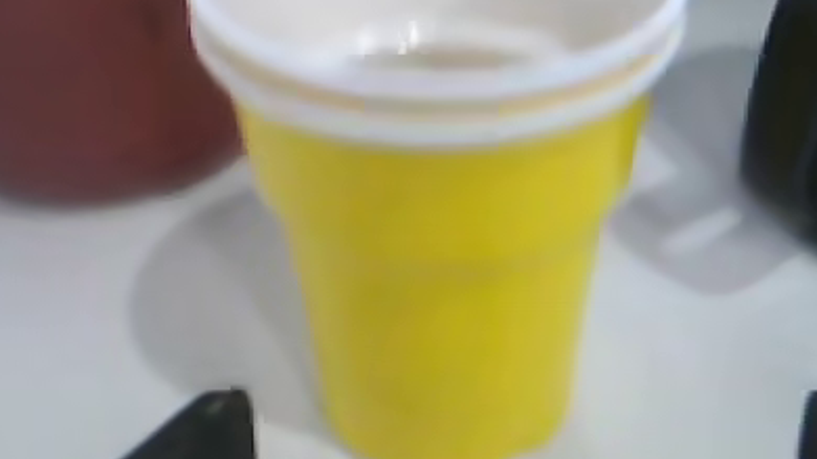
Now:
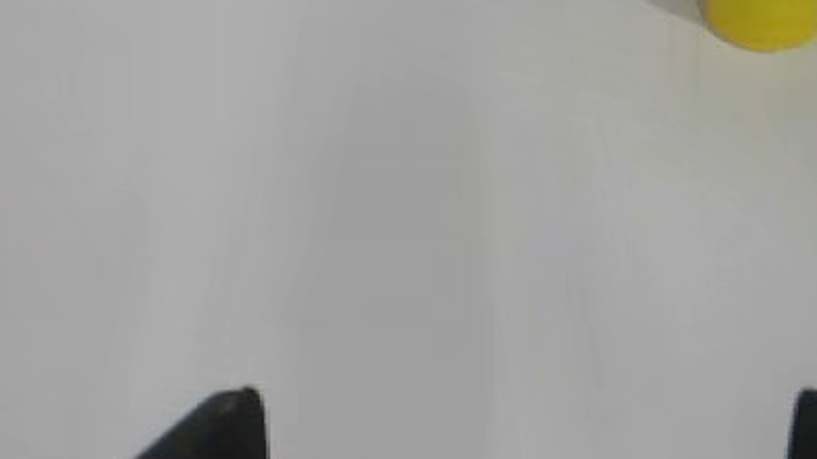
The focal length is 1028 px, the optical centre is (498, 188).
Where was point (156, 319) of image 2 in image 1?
out of view
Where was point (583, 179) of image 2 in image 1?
out of view
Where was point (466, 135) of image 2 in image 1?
out of view
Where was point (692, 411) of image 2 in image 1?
out of view
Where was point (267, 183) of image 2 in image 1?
out of view
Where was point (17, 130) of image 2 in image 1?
out of view
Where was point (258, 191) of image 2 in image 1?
out of view
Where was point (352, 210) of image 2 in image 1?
out of view
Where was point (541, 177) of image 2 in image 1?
out of view
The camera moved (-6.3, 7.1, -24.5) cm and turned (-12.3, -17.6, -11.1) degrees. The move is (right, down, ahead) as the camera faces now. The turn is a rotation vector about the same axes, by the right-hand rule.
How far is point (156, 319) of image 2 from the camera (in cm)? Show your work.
In image 1: out of view, so can't triangulate
Depth by eye ~ 34.7 cm
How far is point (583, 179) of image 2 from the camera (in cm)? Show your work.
In image 1: out of view, so can't triangulate
Depth by eye ~ 37.9 cm
